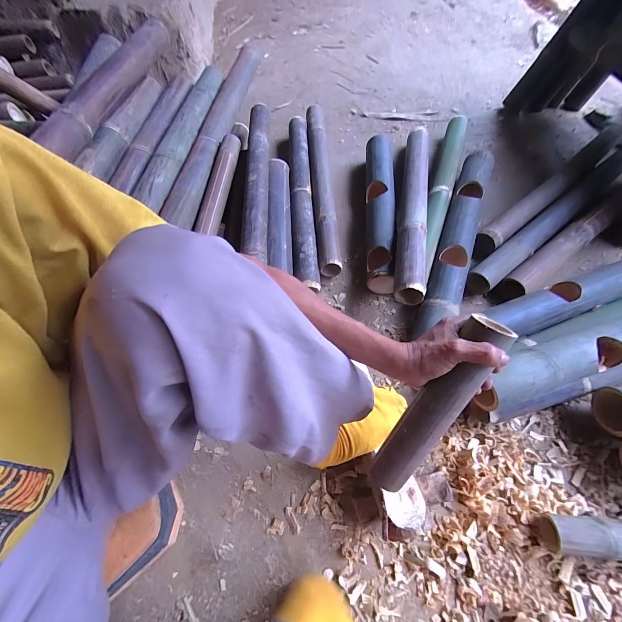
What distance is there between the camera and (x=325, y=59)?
139.6cm

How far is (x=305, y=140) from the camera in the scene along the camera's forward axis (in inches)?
35.93

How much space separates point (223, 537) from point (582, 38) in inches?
54.18

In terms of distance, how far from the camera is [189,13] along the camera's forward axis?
1.27 metres

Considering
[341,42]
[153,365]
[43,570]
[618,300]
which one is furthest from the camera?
[341,42]

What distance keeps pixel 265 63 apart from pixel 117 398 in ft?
5.67

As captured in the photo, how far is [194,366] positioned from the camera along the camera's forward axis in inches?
6.53

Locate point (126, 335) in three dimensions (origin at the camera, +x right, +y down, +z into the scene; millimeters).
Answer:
(-95, 13, 151)

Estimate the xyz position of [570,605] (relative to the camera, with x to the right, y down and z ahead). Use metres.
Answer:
(0.385, 0.436, 0.413)

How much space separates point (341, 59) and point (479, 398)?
1.62 metres

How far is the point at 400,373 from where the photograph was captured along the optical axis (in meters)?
0.33

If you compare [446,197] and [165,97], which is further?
[165,97]

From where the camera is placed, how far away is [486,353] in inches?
11.13

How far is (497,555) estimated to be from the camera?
0.45 meters

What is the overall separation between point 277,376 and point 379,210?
62.5 cm

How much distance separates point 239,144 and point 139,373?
2.794ft

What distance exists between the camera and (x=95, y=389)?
187 mm

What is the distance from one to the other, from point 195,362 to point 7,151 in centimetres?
14.1

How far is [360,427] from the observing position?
1.485 ft

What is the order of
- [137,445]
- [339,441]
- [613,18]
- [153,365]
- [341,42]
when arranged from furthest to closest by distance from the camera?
1. [341,42]
2. [613,18]
3. [339,441]
4. [137,445]
5. [153,365]

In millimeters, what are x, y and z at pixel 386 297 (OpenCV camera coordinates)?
(183, -31, 684)

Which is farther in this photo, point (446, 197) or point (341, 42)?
point (341, 42)
